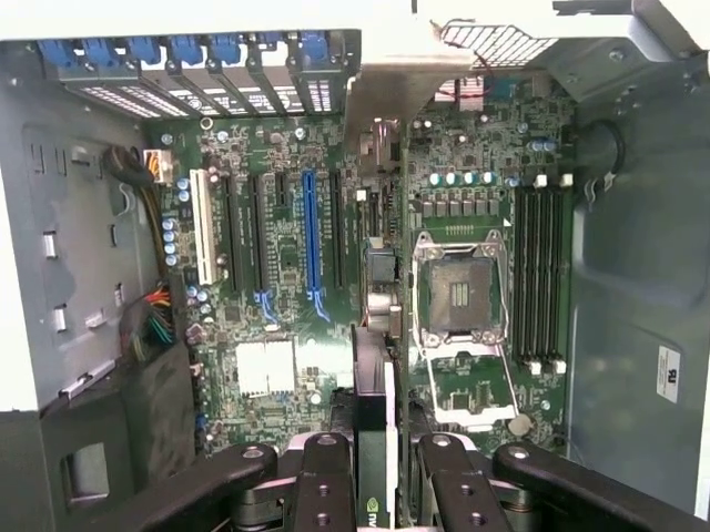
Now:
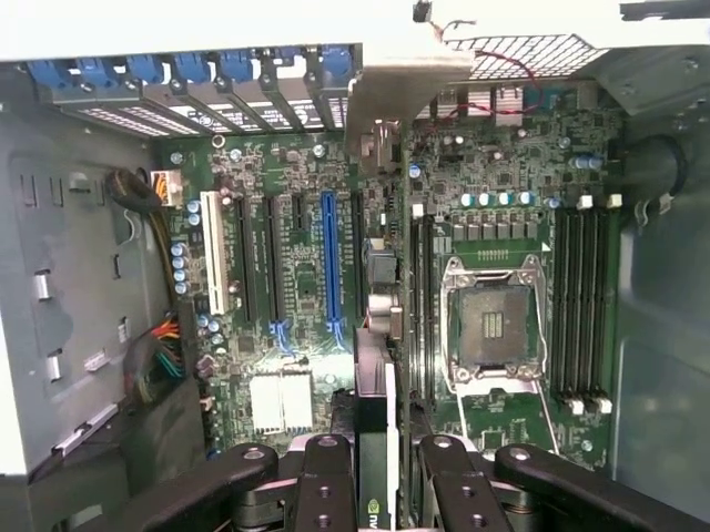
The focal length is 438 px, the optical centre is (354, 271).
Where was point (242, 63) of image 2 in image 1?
[231, 47]
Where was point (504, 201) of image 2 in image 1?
[469, 180]
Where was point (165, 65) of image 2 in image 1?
[162, 48]
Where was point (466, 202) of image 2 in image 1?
[434, 181]
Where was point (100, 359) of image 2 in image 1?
[99, 319]
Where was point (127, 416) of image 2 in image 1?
[124, 370]
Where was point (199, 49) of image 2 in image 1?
[192, 32]
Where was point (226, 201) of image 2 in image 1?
[214, 179]
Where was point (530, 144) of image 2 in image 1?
[492, 129]
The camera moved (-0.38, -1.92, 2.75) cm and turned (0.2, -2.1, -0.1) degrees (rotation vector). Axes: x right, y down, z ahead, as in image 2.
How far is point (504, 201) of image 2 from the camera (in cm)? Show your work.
In image 1: (469, 180)
Lens distortion: small
Corrected for the turn = (469, 180) rotated by (-0.2, 2.1, 0.1) degrees = (486, 181)
Parallax in y = 181 - 201 = -20 px
Pixels from centre = 181 - 271 = -90 px
Depth = (focal length * move down - pixels from centre * move ahead) / parallax = (438 * (-1.92) - (-90) * 2.75) / (-20) = (-840.96 - (-247.5)) / (-20) = -593.46 / (-20) = 29.7 cm
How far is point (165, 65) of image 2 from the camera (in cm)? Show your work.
In image 1: (162, 48)
Lens distortion: small
Corrected for the turn = (162, 48) rotated by (-0.2, 2.1, 0.1) degrees = (182, 53)
Parallax in x = 182 - 165 = 17 px
Pixels from centre = 182 - 354 = -172 px
Depth = (focal length * move right - pixels from centre * move ahead) / parallax = (438 * (-0.38) - (-172) * 2.75) / 17 = (-166.44 - (-473)) / 17 = 306.56 / 17 = 18.0 cm
